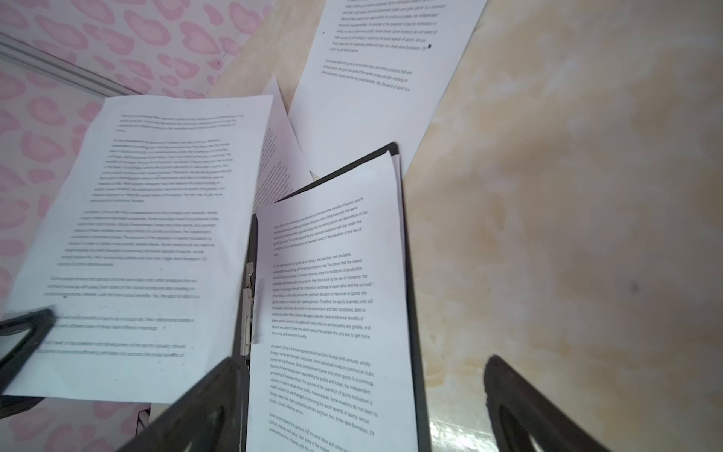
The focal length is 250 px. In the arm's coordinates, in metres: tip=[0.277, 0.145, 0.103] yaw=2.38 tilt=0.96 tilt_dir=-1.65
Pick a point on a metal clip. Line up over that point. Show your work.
Metal clip: at (249, 308)
Spot straight below the gripper: (455, 336)
Gap right in the picture: about -0.252 m
Gap up in the picture: about 0.006 m
Picture right, in the arm's axes = (cos(yaw), sin(yaw)) = (cos(2.38), sin(2.38)) = (-0.724, 0.690)
Picture up, in the arm's axes = (-sin(yaw), cos(yaw)) = (-0.690, -0.724)
Move = gap right * picture right + gap up * picture up = -0.252 * (-0.724, 0.690) + 0.006 * (-0.690, -0.724) = (0.178, -0.178) m
Target = tip + move = (0.277, 0.145) + (0.178, -0.178) = (0.455, -0.033) m
Distance to move = sqrt(0.178^2 + (-0.178)^2) = 0.252 m
Lined up already (within 0.02 m)? 0.252 >= 0.02, so no
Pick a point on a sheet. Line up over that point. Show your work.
Sheet: at (134, 262)
Spot straight below the gripper: (455, 336)
Gap right in the picture: about -0.236 m
Gap up in the picture: about 0.051 m
Picture right, in the arm's axes = (cos(yaw), sin(yaw)) = (cos(2.38), sin(2.38)) = (-0.724, 0.690)
Picture up, in the arm's axes = (-sin(yaw), cos(yaw)) = (-0.690, -0.724)
Move = gap right * picture right + gap up * picture up = -0.236 * (-0.724, 0.690) + 0.051 * (-0.690, -0.724) = (0.136, -0.200) m
Target = tip + move = (0.277, 0.145) + (0.136, -0.200) = (0.413, -0.055) m
Distance to move = sqrt(0.136^2 + (-0.200)^2) = 0.242 m
Lined up already (within 0.02 m)? 0.242 >= 0.02, so no
